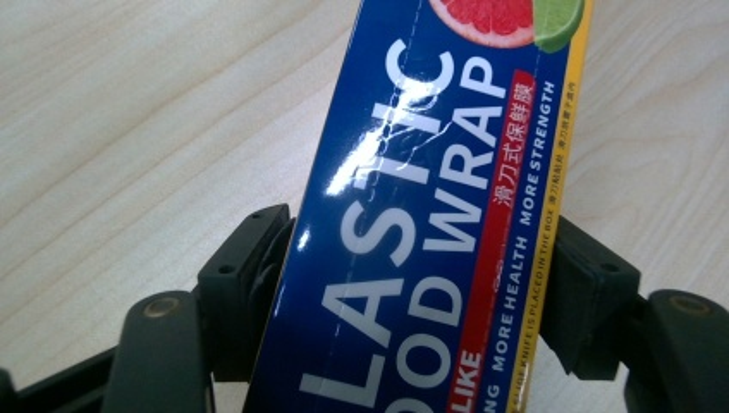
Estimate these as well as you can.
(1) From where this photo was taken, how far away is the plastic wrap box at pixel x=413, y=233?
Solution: 0.062 metres.
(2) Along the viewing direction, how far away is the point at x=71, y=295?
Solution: 0.107 metres.
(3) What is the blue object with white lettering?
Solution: A box of plastic food wrap
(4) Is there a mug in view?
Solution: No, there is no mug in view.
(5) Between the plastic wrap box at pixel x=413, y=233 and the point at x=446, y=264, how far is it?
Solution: 0.007 metres.
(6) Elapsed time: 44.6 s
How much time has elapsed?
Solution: 44.6 seconds
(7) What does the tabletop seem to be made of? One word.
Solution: Wood
